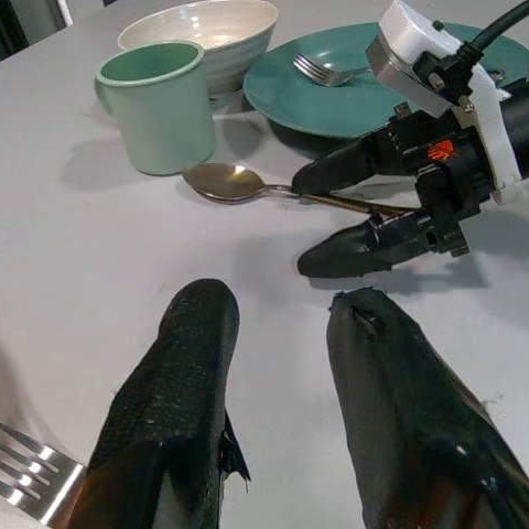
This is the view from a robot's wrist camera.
<question>How wide should I open the fingers to get around the green cup at x=151, y=88?</question>
<answer>Somewhere near 75 mm.</answer>
<question>Pick the nearer of the green cup at x=151, y=88 and the metal fork at x=331, y=77.</question>
<answer>It looks like the green cup is nearer.</answer>
<question>wondering how long the green cup at x=151, y=88 is</question>
<answer>Approximately 107 mm.</answer>
<question>Tell me how far it is between the white bowl at x=233, y=30 and the green cup at x=151, y=88.</question>
<answer>It comes to 228 mm.</answer>
